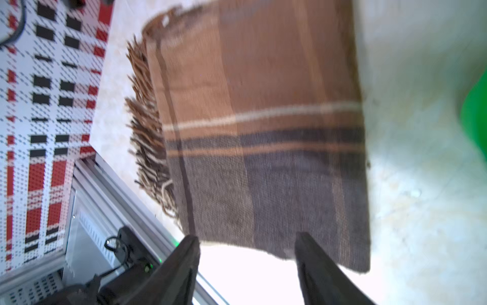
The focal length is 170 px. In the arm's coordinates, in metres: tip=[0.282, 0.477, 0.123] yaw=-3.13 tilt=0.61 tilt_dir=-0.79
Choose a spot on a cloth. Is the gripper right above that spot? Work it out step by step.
Cloth: at (252, 65)
Going straight down, the gripper lands at: (280, 203)
Error right in the image ≈ -0.026 m
Error up in the image ≈ 0.126 m
Image right, in the arm's axes = (cos(yaw), sin(yaw)) = (cos(-3.13), sin(-3.13)) = (-1.000, -0.012)
Image up, in the arm's axes = (-sin(yaw), cos(yaw)) = (0.012, -1.000)
Move = error right · image right + error up · image up = -0.026 · (-1.000, -0.012) + 0.126 · (0.012, -1.000) = (0.028, -0.126) m
Goal = tip + move = (0.282, 0.477) + (0.028, -0.126) = (0.310, 0.351) m
Length of the move = √(0.028² + (-0.126)²) = 0.129 m
Lined up (within 0.02 m)? 0.129 ≥ 0.02, so no
